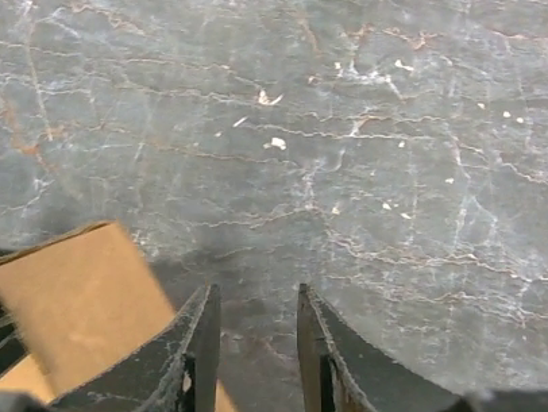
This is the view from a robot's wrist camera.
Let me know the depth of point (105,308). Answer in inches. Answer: about 7.0 in
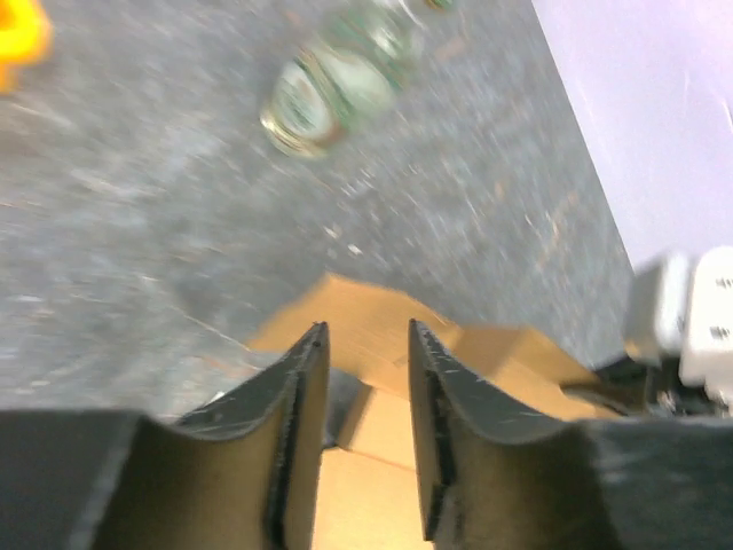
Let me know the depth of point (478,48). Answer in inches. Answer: about 22.2 in
